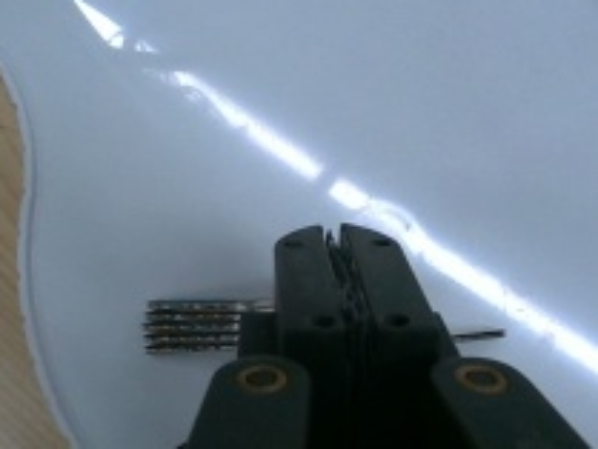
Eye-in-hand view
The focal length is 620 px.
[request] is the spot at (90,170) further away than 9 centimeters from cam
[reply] Yes.
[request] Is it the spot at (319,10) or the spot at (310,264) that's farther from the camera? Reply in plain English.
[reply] The spot at (319,10), by depth.
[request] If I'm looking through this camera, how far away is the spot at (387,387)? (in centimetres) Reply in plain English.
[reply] 8.1 centimeters, roughly.
